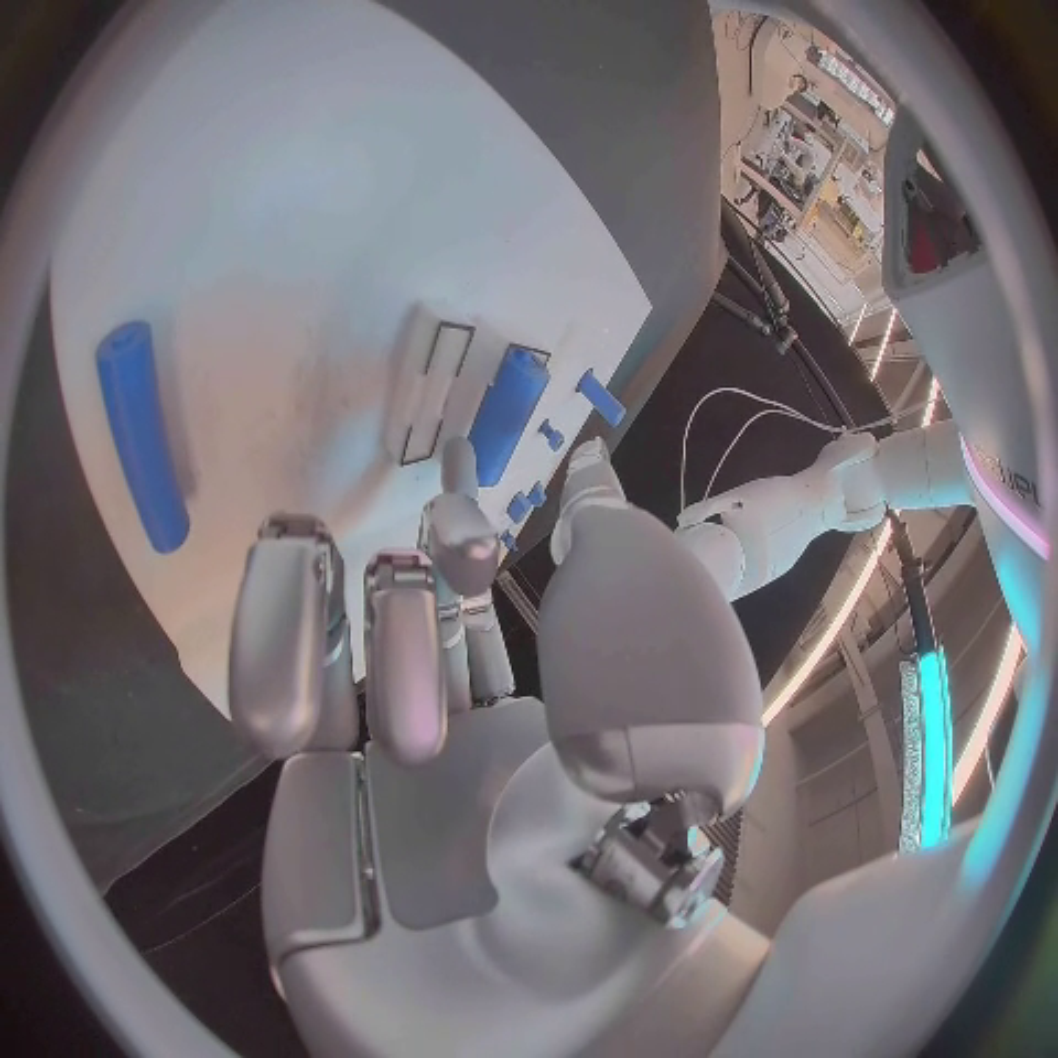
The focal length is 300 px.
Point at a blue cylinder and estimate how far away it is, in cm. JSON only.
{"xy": [516, 391], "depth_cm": 13.2}
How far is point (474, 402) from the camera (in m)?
0.134
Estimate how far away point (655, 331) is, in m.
0.342
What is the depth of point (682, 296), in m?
0.338
